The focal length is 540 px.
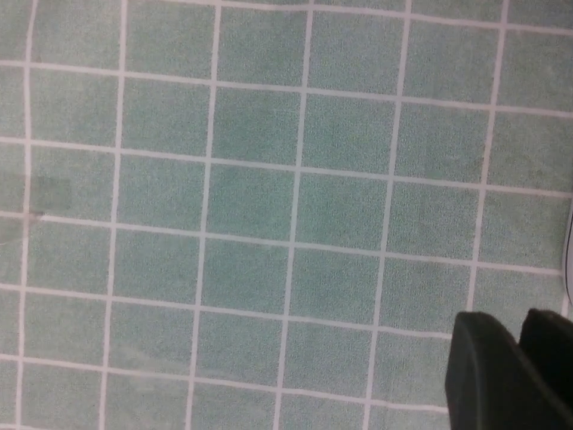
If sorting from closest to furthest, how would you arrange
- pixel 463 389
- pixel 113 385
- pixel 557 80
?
pixel 463 389 < pixel 557 80 < pixel 113 385

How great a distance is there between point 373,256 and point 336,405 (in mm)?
83

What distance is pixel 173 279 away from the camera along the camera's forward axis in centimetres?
29.3

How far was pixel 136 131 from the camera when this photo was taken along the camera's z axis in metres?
0.290

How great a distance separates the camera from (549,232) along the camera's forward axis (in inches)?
10.73

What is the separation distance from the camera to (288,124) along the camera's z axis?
11.08 inches

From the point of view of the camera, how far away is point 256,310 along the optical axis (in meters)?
0.289

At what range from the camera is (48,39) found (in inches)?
11.46

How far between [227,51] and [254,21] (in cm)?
2.1

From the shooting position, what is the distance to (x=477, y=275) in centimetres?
27.7

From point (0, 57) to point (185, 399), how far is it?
0.690ft

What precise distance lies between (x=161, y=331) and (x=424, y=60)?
199 mm

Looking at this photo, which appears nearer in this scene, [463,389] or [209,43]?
[463,389]

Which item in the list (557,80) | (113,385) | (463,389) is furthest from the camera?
(113,385)

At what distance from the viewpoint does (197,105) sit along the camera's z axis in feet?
0.938

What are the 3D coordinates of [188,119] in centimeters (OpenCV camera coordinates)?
(-5.2, -5.0, 28.7)

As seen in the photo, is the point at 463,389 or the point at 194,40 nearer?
the point at 463,389

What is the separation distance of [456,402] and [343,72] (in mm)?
207

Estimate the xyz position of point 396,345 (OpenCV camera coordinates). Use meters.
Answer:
(0.058, 0.069, 0.283)

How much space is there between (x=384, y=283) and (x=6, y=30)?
0.793 feet

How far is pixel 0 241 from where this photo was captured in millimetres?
301

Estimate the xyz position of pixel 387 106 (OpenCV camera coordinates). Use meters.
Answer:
(0.052, -0.056, 0.276)
